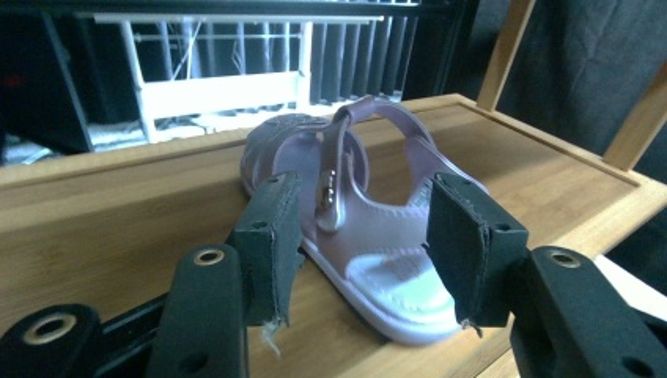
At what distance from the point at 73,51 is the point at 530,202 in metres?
2.082

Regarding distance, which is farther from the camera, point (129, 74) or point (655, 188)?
point (129, 74)

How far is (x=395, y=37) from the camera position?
2.300 metres

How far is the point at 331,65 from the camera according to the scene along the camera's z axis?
7.302 ft

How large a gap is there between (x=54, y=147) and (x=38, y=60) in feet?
1.186

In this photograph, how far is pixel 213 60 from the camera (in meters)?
1.999

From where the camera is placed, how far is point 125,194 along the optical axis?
0.199 metres

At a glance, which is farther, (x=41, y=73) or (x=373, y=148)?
(x=41, y=73)

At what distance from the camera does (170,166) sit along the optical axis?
0.228m

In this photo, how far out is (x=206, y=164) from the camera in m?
0.234

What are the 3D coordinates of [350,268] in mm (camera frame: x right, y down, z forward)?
(7, 34, 147)

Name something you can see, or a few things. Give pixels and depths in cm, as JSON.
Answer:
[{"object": "sandal", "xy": [378, 237], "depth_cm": 14.6}]

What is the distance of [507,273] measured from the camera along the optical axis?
0.075 m

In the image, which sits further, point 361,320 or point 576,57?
point 576,57

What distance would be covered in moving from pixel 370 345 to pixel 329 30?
2226 mm

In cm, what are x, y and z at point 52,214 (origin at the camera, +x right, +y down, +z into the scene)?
(-15.0, 1.4, 18.1)

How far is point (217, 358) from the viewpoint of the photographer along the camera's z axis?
1.92 inches

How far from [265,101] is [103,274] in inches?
65.20
